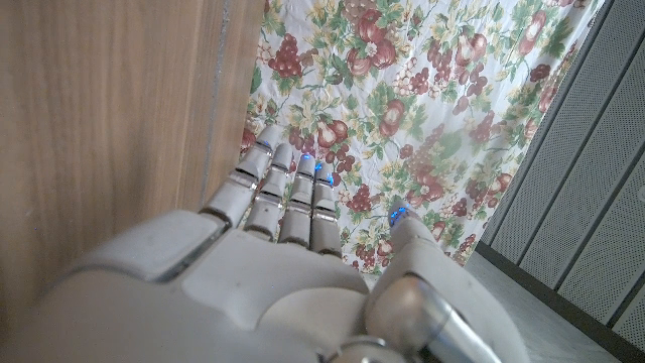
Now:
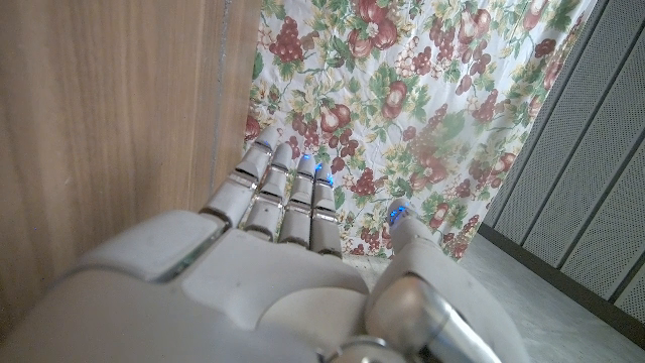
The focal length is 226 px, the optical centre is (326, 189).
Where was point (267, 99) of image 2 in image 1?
[264, 113]
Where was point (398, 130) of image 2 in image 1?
[395, 148]
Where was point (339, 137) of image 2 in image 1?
[335, 153]
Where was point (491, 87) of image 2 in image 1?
[487, 108]
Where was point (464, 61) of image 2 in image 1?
[461, 82]
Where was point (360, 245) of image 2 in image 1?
[355, 262]
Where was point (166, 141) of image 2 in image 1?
[152, 161]
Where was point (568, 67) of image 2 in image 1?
[562, 90]
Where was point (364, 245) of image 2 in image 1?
[359, 262]
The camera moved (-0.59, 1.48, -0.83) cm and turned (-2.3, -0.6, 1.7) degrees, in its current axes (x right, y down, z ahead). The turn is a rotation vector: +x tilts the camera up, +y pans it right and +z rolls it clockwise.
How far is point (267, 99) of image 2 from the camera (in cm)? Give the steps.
In image 1: (264, 113)
Lens distortion: small, but non-square pixels can throw off triangulation
Depth by eye ≈ 58.9 cm
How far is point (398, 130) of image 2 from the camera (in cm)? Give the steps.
In image 1: (395, 148)
Lens distortion: small
Corrected for the turn = (395, 148) rotated by (2.3, 0.6, -1.7) degrees = (397, 136)
Disparity in y = 136 − 130 = 6 px, too small to triangulate
Depth by eye ≈ 66.6 cm
